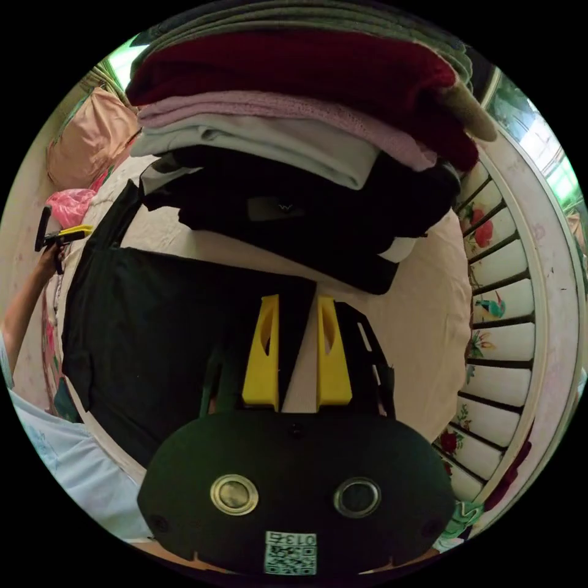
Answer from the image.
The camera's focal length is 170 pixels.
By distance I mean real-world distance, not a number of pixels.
Query: Straight-line distance, point column 174, row 267 to point column 391, row 333?
Result: 12.2 inches
Query: How far is point column 150, row 301 to point column 225, row 283?
Result: 5.3 inches
Query: Could you estimate how far point column 225, row 283 is from the camera?
Result: 8.0 inches
Query: Say whether point column 311, row 297 is located less than 5.4 inches from the camera that shot this.
Result: no
Query: What is the distance between the camera and point column 150, row 301?
Result: 8.1 inches
Query: Is point column 419, row 332 more remote from the camera than point column 294, row 420?
Result: yes
Query: How far off is point column 391, row 333 from whoever took this picture?
Result: 7.5 inches
Query: Estimate depth: point column 174, row 267.
Result: 8.4 inches
